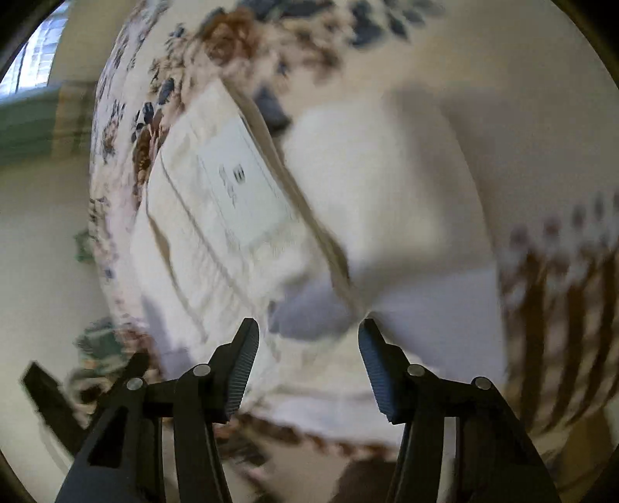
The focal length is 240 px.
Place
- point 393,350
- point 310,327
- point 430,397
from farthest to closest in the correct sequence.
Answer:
1. point 310,327
2. point 393,350
3. point 430,397

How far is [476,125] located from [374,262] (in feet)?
0.323

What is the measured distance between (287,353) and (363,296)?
8.3cm

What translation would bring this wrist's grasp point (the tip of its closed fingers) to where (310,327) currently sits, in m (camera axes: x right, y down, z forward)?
(0.000, 0.007, 0.023)

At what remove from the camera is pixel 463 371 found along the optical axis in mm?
106

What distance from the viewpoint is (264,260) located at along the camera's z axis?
152 mm

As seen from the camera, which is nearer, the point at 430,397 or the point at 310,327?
the point at 430,397

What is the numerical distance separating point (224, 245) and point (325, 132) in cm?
10.6

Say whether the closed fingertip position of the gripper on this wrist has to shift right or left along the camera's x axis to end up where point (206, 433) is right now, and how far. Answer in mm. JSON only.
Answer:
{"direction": "left", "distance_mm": 27}

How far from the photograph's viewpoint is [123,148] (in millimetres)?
365

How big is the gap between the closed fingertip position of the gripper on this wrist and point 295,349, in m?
0.050

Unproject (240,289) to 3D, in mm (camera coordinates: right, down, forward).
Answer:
(-52, 21, 175)

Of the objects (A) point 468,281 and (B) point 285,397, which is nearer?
(A) point 468,281

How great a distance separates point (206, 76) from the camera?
188mm

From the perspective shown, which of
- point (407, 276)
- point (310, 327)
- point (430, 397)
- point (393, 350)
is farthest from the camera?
point (310, 327)

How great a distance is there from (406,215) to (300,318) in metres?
0.092

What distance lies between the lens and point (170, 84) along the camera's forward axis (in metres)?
0.237

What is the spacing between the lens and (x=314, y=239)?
0.130 meters

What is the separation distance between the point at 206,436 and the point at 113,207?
2.102ft

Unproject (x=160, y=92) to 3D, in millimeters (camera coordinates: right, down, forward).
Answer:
(-242, -277, 255)

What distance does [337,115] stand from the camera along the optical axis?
0.126 metres

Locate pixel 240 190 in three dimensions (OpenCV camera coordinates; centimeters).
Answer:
(-4.4, -4.6, 14.4)

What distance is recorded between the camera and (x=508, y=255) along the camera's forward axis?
0.297 ft

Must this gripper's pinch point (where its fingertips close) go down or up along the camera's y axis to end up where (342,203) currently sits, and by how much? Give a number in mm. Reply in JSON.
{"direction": "up", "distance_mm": 69}

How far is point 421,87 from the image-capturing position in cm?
9.7

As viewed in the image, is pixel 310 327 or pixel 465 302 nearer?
pixel 465 302

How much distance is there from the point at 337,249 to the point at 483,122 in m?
0.115
